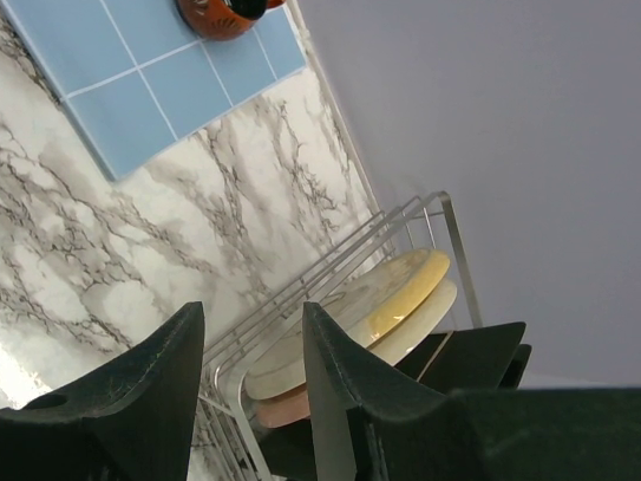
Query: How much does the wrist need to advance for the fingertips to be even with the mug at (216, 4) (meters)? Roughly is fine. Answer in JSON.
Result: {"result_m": 0.34}
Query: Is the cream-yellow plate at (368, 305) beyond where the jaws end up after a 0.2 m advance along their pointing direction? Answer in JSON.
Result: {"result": false}
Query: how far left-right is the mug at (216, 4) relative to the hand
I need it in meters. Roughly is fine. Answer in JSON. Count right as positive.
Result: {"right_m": -0.04}
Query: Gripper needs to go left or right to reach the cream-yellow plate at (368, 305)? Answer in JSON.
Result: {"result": "right"}
